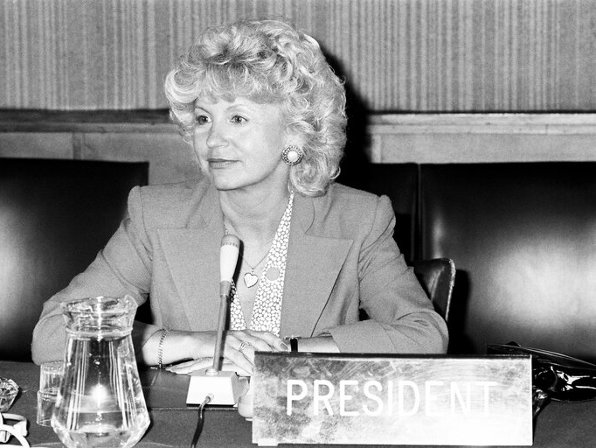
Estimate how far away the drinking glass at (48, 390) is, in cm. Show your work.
Edges: (52, 362), (45, 426)
True size parallel to the image plane ~ 8.0 cm
Apparent size = sqrt((52 - 45)**2 + (426 - 362)**2) = 64 px
Focal length ~ 2220 px
Distance from the camera = focal length * true size / apparent size = 2220 * 8.0 / 64 = 277.5 cm
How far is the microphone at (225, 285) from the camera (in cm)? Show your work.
Edges: (232, 234), (216, 374)
True size parallel to the image plane ~ 17.8 cm
Apparent size = sqrt((232 - 216)**2 + (374 - 234)**2) = 141 px
Distance from the camera = focal length * true size / apparent size = 2220 * 17.8 / 141 = 280.3 cm
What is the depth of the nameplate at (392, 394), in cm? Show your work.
Edges: (253, 399), (532, 399)
True size parallel to the image plane ~ 33.0 cm
Apparent size = 532 - 253 = 279 px
Distance from the camera = focal length * true size / apparent size = 2220 * 33.0 / 279 = 262.6 cm
